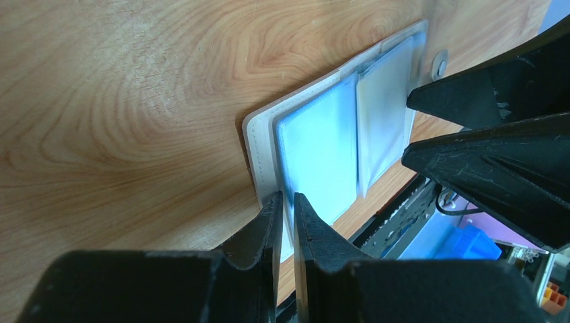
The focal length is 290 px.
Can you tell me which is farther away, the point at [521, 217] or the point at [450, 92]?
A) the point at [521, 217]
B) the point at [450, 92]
B
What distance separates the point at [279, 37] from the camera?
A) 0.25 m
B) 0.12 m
B
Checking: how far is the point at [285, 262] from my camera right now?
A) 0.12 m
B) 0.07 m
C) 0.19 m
C
